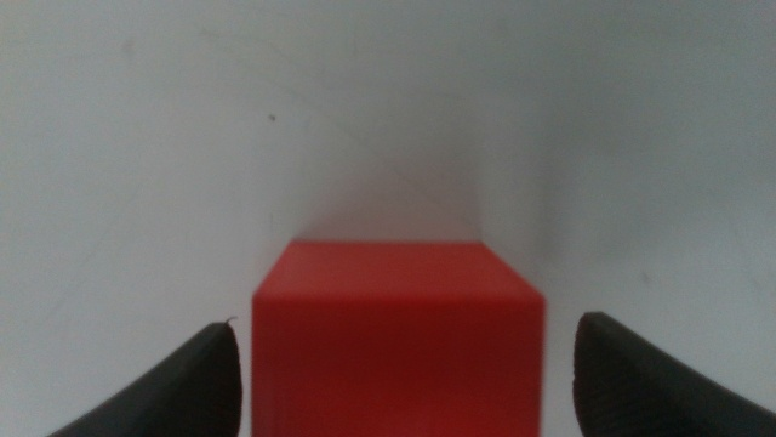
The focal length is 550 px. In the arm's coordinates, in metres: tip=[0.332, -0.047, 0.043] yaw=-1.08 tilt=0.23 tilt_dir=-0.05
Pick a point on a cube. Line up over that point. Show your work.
Cube: at (398, 340)
Going straight down, the gripper lands at: (405, 362)
Offset right in the image ≈ -0.002 m
Offset up in the image ≈ 0.010 m
Image right, in the arm's axes = (cos(yaw), sin(yaw)) = (cos(-1.08), sin(-1.08)) = (0.471, -0.882)
Image up, in the arm's axes = (-sin(yaw), cos(yaw)) = (0.882, 0.471)
Move = offset right × image right + offset up × image up = -0.002 × (0.471, -0.882) + 0.010 × (0.882, 0.471) = (0.008, 0.006) m
Goal = tip + move = (0.332, -0.047) + (0.008, 0.006) = (0.340, -0.041) m
Distance to move = √(0.008² + 0.006²) = 0.010 m
Lined up to begin with (within 0.02 m)? 0.010 < 0.02, so yes
